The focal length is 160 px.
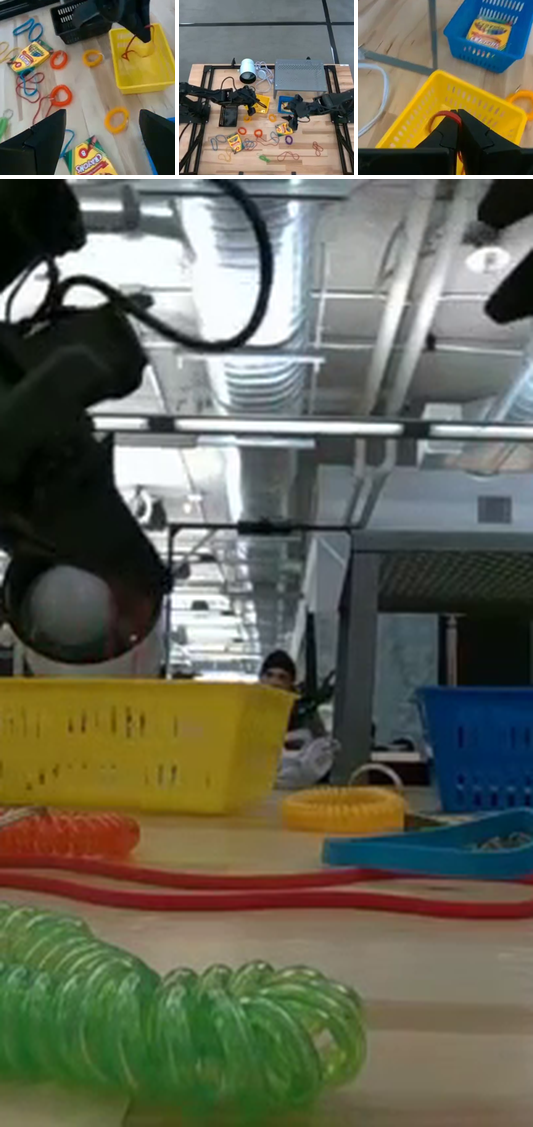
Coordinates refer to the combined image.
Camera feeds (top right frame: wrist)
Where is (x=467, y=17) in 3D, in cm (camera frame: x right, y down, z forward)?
(4.0, -12.5, 28.3)

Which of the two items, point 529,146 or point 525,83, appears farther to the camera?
point 525,83

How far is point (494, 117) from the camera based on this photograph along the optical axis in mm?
191

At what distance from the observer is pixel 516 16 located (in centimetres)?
29.9

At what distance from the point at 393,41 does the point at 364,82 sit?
0.099 metres

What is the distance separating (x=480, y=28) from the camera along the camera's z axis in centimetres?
29.5

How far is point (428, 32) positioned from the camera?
0.309 m

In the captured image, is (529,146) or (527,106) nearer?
(529,146)

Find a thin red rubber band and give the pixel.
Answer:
[439,113]

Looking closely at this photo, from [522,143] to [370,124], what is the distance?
0.202 metres

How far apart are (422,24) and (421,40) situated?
4.7 cm

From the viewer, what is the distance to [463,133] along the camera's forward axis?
0.272 feet

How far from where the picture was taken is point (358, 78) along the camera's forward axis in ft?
0.829

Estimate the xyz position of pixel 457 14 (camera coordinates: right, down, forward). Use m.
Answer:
(0.018, -0.113, 0.245)

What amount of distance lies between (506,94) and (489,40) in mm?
104

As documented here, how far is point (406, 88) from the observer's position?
244 millimetres

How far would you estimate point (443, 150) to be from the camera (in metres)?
0.034

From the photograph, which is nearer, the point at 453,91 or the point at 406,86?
the point at 453,91
